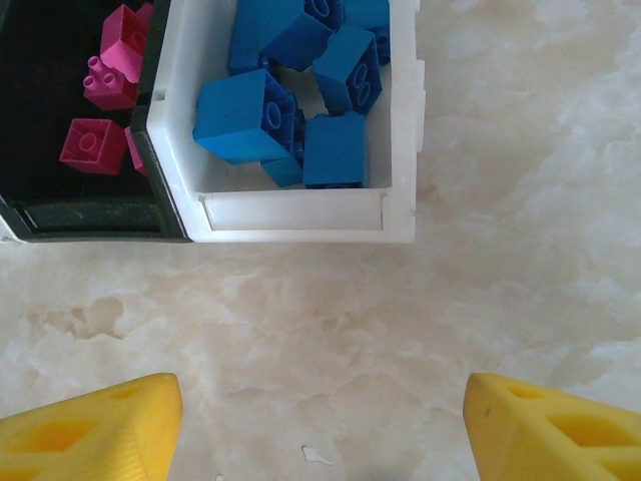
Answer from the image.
Please work out how wide the pink lego at pixel (x=94, y=147) is. Report lengths in mm.
38
What is the distance between the camera and the blue lego at pixel (x=348, y=70), in mm?
198
